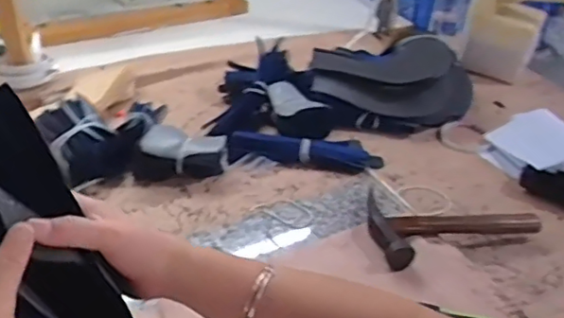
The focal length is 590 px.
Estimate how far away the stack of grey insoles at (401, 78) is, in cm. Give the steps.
Endpoints: (311, 91), (464, 70)
Actual span ≈ 25.6 cm
Apparent span = sqrt((464 - 311)^2 + (91 - 70)^2) = 154 px
Depth = focal length * actual span / apparent span = 590 * 25.6 / 154 = 98.1 cm
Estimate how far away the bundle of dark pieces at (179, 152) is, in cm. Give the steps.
Endpoints: (134, 152), (227, 152)
Actual span ≈ 12.8 cm
Apparent span = 227 - 134 = 93 px
Depth = focal length * actual span / apparent span = 590 * 12.8 / 93 = 81.2 cm
